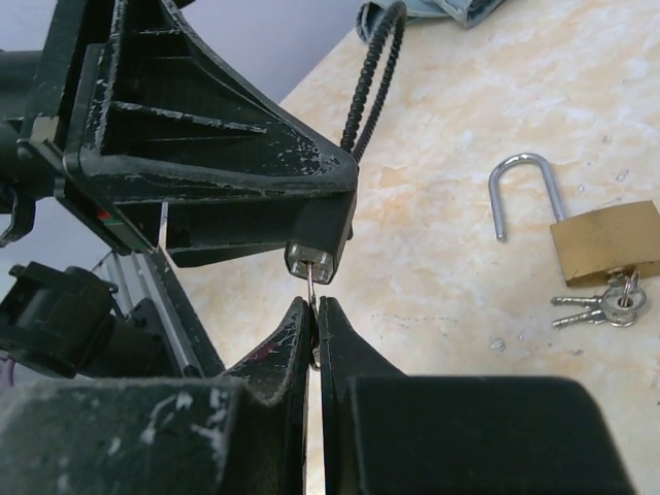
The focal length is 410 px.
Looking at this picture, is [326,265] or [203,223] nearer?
[326,265]

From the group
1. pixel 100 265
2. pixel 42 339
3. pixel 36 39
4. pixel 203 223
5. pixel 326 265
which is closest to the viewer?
pixel 326 265

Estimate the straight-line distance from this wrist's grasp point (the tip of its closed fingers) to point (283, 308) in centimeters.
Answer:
23.5

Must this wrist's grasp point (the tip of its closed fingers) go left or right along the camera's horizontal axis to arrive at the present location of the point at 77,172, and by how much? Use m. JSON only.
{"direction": "left", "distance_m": 0.068}

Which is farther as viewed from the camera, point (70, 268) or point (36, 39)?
point (36, 39)

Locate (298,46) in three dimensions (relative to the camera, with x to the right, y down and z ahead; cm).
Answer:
(-5.4, -34.9, 68.8)

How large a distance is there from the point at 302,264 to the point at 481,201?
232 mm

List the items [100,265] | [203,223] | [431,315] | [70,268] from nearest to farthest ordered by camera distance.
1. [203,223]
2. [431,315]
3. [70,268]
4. [100,265]

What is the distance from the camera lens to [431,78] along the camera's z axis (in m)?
0.459

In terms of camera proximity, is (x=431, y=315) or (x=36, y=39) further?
(x=36, y=39)

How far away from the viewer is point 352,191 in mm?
138

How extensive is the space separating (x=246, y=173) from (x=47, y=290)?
0.300 m

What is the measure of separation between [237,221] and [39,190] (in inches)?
3.05

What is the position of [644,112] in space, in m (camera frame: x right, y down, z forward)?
(0.229, -0.100, 0.290)

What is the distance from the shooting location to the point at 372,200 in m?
0.396

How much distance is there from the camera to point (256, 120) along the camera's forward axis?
0.140m

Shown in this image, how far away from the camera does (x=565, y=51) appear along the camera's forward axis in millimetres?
368

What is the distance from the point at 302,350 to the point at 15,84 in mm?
137

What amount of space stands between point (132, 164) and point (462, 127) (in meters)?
0.340

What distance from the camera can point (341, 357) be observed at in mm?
88

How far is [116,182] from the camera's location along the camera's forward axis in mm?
118

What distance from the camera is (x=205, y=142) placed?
0.135 metres

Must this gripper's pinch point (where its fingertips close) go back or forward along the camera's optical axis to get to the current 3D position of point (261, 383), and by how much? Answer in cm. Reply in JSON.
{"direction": "back", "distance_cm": 7.6}

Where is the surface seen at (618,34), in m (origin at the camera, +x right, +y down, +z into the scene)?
(0.249, -0.187, 0.345)

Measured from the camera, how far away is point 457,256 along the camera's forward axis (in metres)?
0.307

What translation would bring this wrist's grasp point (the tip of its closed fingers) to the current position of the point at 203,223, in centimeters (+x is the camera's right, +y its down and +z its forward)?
(-4.9, -3.2, 2.0)

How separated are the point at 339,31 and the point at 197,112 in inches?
26.36
